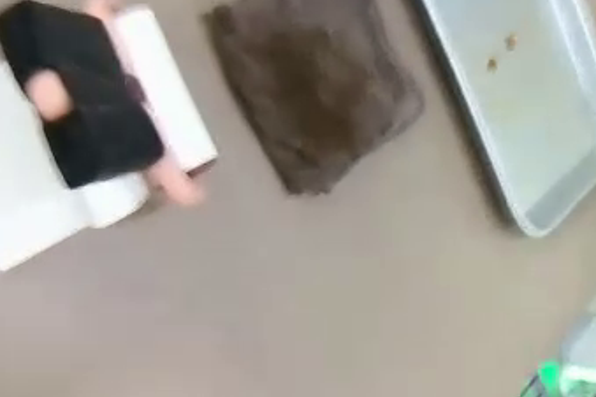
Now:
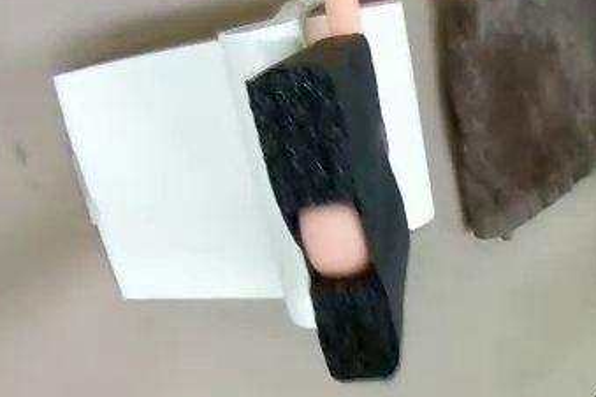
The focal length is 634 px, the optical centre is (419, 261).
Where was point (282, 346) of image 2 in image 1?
[142, 306]
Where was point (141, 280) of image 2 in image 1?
[8, 250]
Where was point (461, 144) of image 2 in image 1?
[255, 119]
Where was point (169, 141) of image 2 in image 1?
[2, 131]
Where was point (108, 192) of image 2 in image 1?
out of view
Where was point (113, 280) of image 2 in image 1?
out of view
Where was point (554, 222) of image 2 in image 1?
[382, 179]
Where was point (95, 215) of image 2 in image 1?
out of view
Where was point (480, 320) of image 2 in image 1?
[333, 273]
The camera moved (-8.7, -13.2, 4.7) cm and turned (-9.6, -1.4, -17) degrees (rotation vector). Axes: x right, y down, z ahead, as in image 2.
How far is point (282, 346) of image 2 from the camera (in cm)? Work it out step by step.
In image 1: (142, 306)
Lens distortion: too large to triangulate
Depth ~ 33.3 cm
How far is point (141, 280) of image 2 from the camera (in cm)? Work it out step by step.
In image 1: (8, 250)
Lens distortion: too large to triangulate
Depth ~ 25.7 cm
